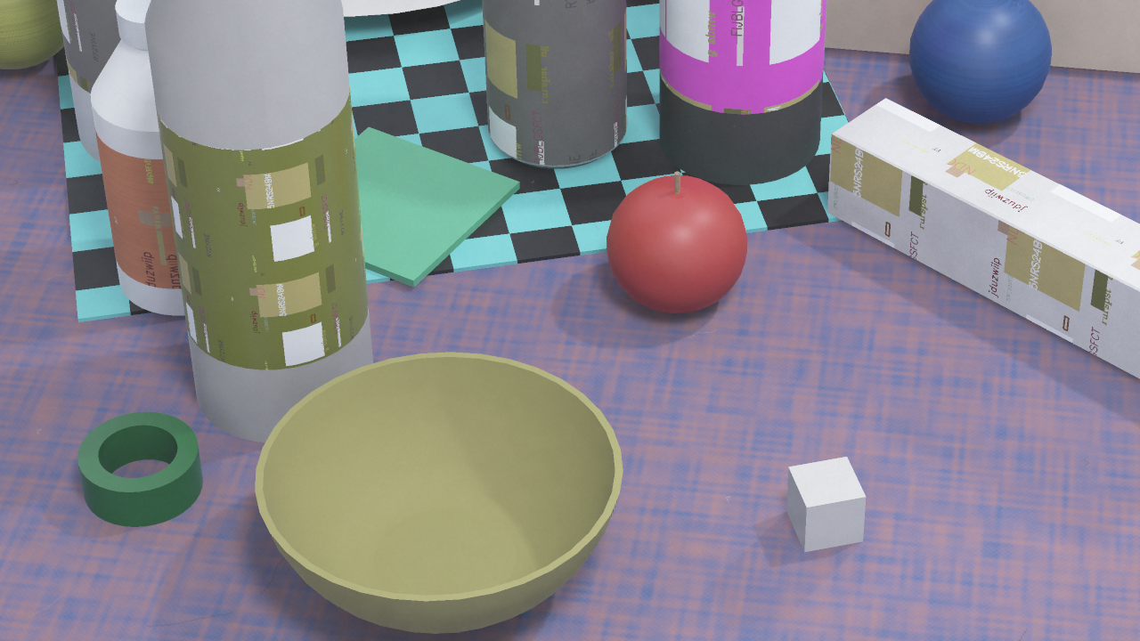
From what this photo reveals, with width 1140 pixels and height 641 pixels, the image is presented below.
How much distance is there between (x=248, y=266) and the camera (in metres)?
1.08

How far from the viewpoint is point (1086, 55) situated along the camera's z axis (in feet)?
4.37

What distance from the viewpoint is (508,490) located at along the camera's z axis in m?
1.10

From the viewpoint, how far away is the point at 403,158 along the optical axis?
128.5 cm

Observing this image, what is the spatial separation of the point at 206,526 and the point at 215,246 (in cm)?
11.5

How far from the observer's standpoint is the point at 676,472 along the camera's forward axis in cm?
112.1

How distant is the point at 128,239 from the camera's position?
118.5cm

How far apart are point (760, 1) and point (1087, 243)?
0.589ft

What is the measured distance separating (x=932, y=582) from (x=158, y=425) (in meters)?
0.32

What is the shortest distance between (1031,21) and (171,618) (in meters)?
0.49

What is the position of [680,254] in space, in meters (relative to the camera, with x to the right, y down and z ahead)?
(0.047, -0.028, 1.163)

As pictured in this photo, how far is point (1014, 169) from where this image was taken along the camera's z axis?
3.931ft

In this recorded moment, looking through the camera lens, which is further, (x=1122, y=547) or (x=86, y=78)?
(x=86, y=78)

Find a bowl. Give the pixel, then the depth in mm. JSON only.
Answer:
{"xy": [439, 489], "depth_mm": 1108}

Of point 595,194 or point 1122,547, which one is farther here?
point 595,194

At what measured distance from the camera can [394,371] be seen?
3.615 ft

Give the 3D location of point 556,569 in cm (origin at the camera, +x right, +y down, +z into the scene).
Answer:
(-0.5, 9.2, 100.9)

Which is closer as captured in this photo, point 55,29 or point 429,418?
point 429,418
